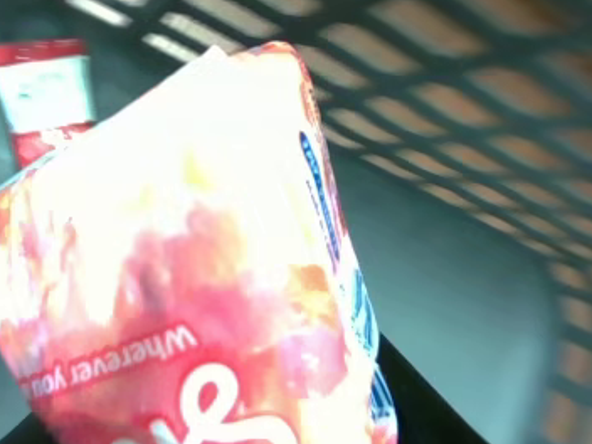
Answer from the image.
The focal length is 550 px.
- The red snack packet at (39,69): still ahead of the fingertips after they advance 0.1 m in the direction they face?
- yes
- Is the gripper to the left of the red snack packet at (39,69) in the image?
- no
